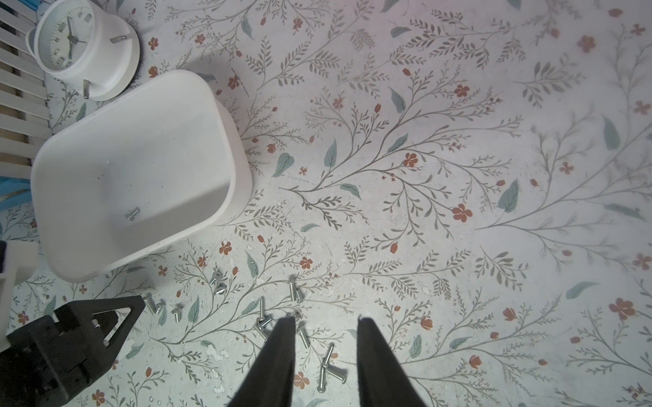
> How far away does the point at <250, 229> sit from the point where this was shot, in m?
Depth: 0.302 metres.
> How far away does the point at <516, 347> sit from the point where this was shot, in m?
Depth: 0.249 metres.
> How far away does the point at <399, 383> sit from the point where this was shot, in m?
Depth: 0.064 metres.
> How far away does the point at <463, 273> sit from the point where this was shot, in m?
Depth: 0.260 metres.
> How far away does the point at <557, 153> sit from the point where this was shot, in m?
Depth: 0.250 metres.
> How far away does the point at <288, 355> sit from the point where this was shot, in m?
Depth: 0.082 metres.
